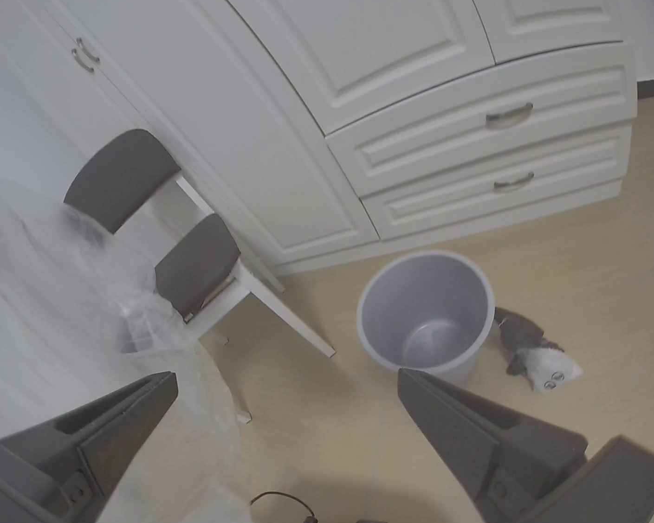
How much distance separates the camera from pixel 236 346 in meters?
0.87

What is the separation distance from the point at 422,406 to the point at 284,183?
63.7cm

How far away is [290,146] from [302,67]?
0.19 metres

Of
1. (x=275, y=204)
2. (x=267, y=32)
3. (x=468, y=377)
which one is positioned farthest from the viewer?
(x=275, y=204)

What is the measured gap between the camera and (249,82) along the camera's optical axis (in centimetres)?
42.8

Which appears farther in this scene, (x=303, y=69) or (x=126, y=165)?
(x=126, y=165)

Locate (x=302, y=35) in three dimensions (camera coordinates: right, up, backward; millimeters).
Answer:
(-27, 430, -353)

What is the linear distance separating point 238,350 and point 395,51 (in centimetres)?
99.8

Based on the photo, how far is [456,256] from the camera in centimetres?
40.7

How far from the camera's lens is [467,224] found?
2.175ft

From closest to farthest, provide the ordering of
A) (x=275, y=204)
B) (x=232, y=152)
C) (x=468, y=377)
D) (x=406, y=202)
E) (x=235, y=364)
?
(x=468, y=377) < (x=232, y=152) < (x=406, y=202) < (x=275, y=204) < (x=235, y=364)

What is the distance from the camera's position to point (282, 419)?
59.6 centimetres

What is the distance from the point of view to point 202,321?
416 millimetres

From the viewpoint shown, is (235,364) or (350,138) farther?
(235,364)

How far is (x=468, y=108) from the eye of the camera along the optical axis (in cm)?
41.3

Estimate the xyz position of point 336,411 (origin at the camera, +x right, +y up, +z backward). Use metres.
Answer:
(0.036, -0.377, -0.558)

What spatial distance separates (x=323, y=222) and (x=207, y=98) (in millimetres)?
471

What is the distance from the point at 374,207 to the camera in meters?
0.66

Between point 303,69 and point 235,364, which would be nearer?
point 303,69

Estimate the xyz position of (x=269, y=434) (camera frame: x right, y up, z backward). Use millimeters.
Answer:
(-142, -488, -577)

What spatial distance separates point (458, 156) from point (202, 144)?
2.107 ft

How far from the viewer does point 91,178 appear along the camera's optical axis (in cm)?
44.6

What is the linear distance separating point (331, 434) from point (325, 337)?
0.912ft
